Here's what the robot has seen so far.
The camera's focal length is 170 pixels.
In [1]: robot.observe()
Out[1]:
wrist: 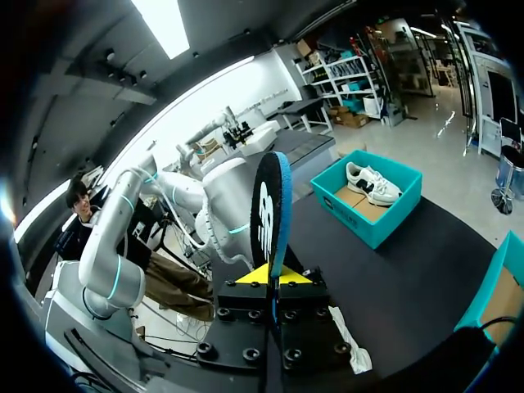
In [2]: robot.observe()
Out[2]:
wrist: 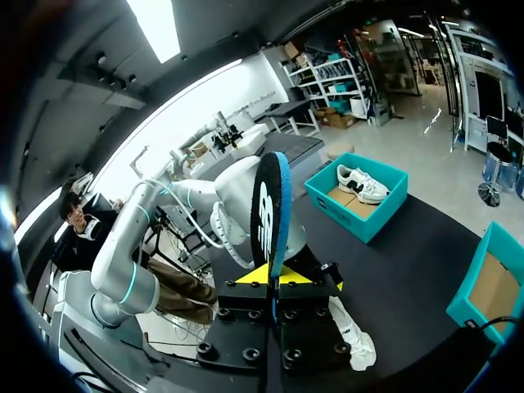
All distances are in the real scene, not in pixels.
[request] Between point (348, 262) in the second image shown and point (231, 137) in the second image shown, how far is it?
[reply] 1.43 metres or so.
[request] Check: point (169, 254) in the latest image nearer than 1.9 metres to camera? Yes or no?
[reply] no
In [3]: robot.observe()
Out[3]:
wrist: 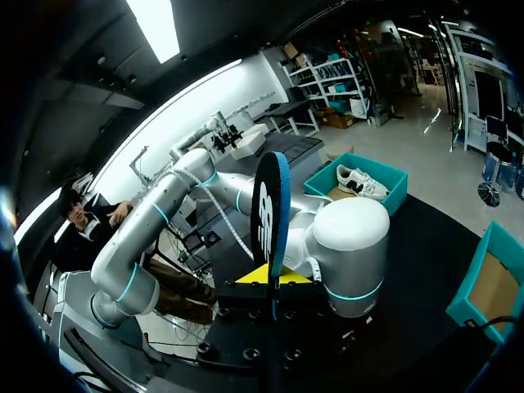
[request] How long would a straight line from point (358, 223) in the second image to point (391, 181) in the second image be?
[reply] Estimated: 0.29 metres.
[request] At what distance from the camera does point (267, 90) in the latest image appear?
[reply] I'd say 4.13 metres.
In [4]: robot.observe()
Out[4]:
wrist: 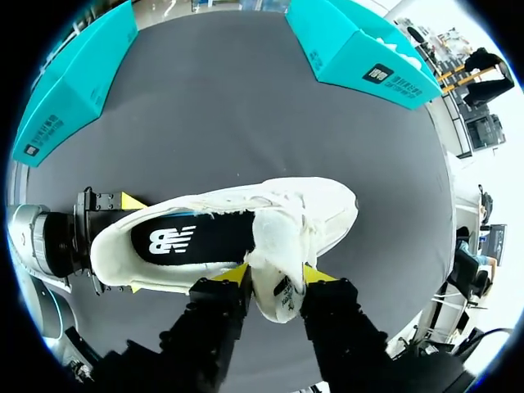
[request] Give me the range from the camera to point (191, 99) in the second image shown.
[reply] Somewhere near 3.55 metres.
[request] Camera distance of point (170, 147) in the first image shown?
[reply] Estimated at 3.89 metres.
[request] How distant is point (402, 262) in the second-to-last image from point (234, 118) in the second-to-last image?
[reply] approx 4.31 metres
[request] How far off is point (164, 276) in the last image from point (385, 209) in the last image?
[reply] Just about 0.36 metres.
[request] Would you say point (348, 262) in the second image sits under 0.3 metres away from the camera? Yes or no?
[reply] no
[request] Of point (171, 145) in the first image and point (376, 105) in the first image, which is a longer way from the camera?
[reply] Point (171, 145) in the first image is further.
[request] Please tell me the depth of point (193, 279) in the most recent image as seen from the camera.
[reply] Roughly 0.15 metres.
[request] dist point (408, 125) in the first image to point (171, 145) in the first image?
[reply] About 5.50 metres apart.
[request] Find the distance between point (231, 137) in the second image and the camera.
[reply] Roughly 1.51 metres.
